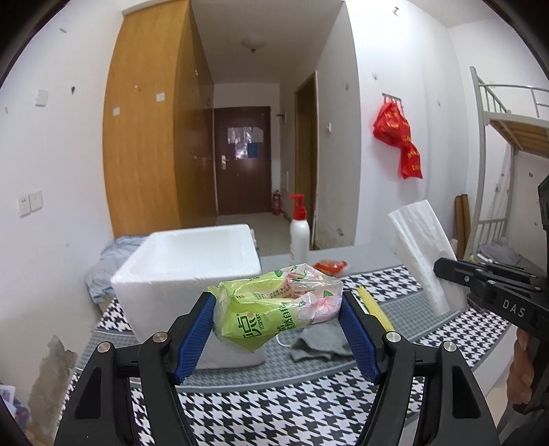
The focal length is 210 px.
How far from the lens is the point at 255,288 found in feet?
0.37

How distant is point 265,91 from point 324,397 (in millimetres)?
4242

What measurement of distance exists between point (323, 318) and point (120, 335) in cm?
39.4

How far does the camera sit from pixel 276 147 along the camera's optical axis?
3675mm

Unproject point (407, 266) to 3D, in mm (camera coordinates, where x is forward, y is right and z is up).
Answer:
(173, 125, -26)

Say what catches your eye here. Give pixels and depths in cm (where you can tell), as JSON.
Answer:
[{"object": "pump bottle", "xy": [299, 233], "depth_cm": 42.7}, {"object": "bunk bed", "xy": [523, 132]}, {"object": "green tissue pack", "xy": [278, 303], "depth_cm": 10.2}, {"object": "grey cloth", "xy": [320, 342], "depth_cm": 28.3}, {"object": "open white foam box", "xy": [187, 274], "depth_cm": 20.5}]

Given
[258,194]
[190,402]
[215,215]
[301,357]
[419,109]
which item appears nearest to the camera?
[190,402]

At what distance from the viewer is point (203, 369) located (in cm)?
25.4

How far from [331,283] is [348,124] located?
1.65 m

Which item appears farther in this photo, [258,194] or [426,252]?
[258,194]

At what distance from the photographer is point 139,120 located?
1039mm

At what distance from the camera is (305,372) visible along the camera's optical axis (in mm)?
255

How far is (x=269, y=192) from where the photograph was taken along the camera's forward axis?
394.8cm

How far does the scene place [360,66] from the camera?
1.06 metres

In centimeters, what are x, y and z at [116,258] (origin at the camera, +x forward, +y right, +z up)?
(106.3, -102.3, -12.8)

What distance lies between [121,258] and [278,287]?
136.1 cm

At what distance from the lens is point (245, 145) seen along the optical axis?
3557 mm

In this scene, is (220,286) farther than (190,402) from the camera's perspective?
No
